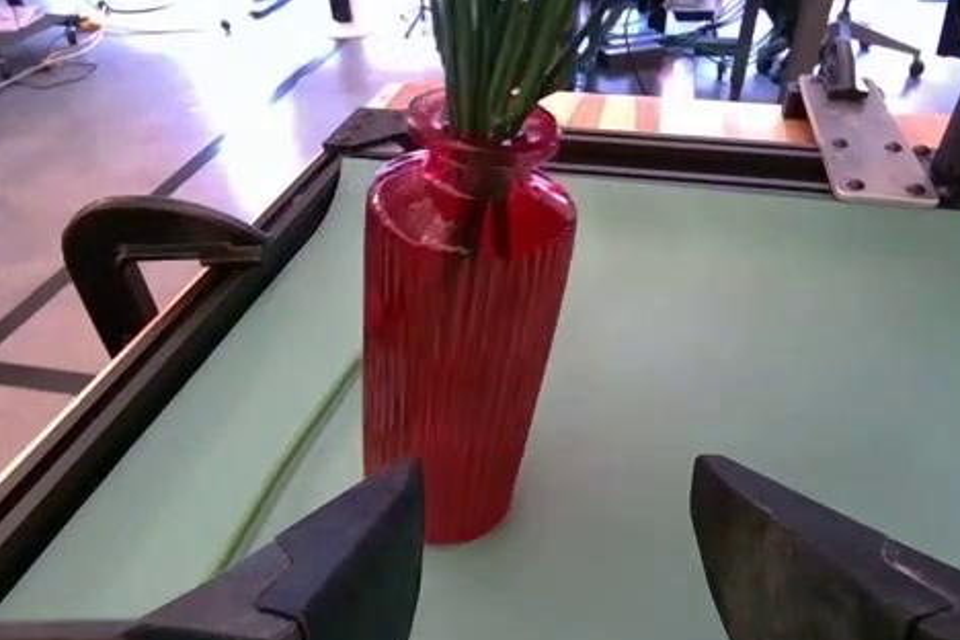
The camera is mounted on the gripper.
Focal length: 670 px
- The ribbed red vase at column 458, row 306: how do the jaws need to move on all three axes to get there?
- 1.9 centimeters left, 1.7 centimeters up and 5.6 centimeters forward, relative to the hand.
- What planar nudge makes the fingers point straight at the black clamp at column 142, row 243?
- 17.7 centimeters left and 0.7 centimeters up, roughly.
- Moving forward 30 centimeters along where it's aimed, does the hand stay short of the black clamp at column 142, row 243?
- No.
